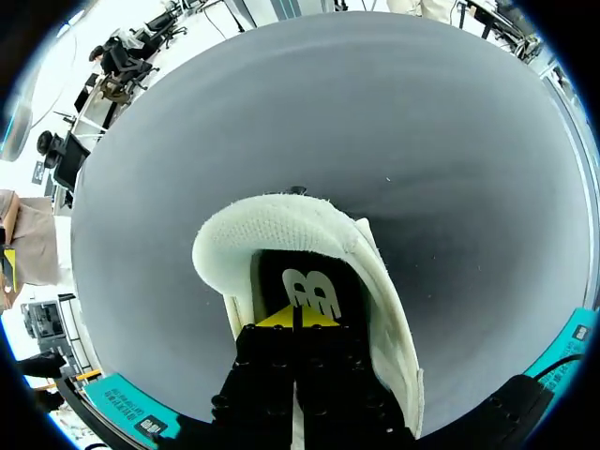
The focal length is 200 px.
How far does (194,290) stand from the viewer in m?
0.181

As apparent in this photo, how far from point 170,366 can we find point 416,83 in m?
0.480

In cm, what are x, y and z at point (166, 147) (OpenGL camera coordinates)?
(-18.0, 11.2, -20.9)

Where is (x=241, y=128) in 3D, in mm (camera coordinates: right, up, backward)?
(-60, 106, -183)

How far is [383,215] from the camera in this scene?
0.148 meters

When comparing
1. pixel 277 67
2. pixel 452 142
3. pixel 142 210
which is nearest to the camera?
pixel 452 142

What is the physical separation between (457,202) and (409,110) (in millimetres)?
101

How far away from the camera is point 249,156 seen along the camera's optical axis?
0.582 feet

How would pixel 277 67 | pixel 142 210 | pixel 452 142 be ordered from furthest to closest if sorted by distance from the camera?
pixel 142 210 > pixel 277 67 > pixel 452 142

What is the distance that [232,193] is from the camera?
17.7 cm

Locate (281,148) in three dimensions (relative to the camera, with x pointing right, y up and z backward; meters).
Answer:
(-0.016, 0.074, -0.171)

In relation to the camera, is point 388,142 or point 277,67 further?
point 277,67

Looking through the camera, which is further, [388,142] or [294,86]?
[294,86]

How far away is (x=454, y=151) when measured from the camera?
0.136 metres

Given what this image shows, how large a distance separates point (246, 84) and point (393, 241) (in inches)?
9.35

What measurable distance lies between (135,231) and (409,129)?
355mm

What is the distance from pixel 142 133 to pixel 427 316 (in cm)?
46.2

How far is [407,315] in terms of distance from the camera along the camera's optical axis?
0.448ft

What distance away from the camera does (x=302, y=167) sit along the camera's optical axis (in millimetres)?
165

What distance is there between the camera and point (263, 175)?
0.565ft

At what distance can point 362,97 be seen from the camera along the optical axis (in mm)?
159

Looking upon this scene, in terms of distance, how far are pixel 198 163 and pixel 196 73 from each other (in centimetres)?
19.6

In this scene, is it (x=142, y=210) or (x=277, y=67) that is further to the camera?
(x=142, y=210)
